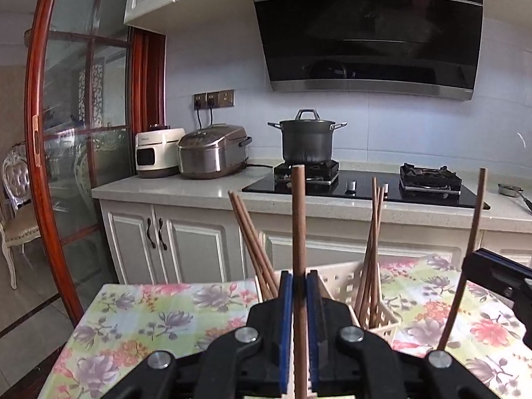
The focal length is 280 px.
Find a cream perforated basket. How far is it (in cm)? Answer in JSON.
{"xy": [340, 280], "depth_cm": 33.6}
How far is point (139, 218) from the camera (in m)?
1.015
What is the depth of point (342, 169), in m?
1.289
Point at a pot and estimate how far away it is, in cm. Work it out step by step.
Location: (307, 139)
Edge pixels: (282, 147), (346, 122)
Apparent size = sqrt((346 - 282)^2 + (147 - 122)^2) = 69 px
Actual size: about 26.0 cm
Depth = focal length * actual size / apparent size = 280 * 26.0 / 69 = 105.5 cm
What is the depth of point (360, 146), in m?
1.281
